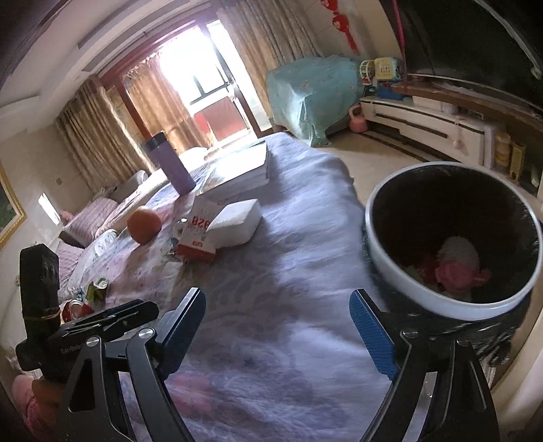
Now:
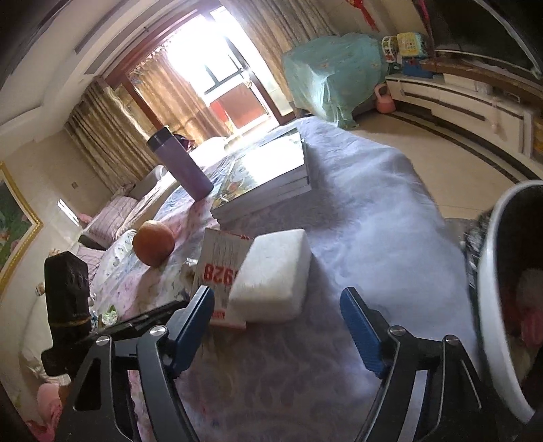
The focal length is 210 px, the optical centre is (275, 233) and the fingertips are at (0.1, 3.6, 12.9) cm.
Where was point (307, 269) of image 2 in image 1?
[257, 222]
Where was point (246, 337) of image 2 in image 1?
[215, 265]
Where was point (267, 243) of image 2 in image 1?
[233, 207]
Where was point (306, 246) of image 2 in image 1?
[257, 208]
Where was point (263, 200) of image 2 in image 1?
[234, 190]
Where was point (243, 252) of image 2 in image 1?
[217, 212]
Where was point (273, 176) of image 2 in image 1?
[242, 172]
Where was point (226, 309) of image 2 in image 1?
[203, 241]
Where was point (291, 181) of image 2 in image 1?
[254, 176]
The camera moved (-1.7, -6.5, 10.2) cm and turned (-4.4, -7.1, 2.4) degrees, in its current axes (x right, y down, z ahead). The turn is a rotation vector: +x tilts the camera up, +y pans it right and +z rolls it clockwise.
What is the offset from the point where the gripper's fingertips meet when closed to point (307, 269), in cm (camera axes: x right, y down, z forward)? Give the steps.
In image 1: (257, 222)
Lens distortion: small
With the camera's turn undone = (257, 222) rotated by (4.4, 7.1, -2.4) degrees = (282, 206)
Parallax in y = 206 - 269 = -63 px
Pixels from centre = 206 - 233 = -27 px
Depth = (focal length * move down - pixels from centre * move ahead) / parallax = (210 * (-6.5) - (-27) * 10.2) / (-63) = (-1365 - (-275.4)) / (-63) = -1089.6 / (-63) = 17.3 cm
Right of the camera = (x - centre x) * depth / focal length = (307 - 275) * 17.3 / 210 = 2.6 cm
Down from the camera = (y - centre y) * depth / focal length = (269 - 233) * 17.3 / 210 = 3.0 cm
Offset = (right, down, depth) - fingertips = (2.6, 3.0, 17.3) - (0.1, 3.6, 12.9) = (2.5, -0.6, 4.4) cm
Between the fingers? no
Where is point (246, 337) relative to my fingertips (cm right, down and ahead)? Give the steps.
In image 1: (215, 265)
Lens distortion: too large to triangulate
Depth by eye: about 16.2 cm
Right of the camera: about -2.5 cm
Down from the camera: about 8.9 cm
Offset = (right, down, depth) - fingertips = (-2.5, 8.9, 16.2) - (0.1, 3.6, 12.9) = (-2.6, 5.3, 3.3) cm
Between the fingers? no
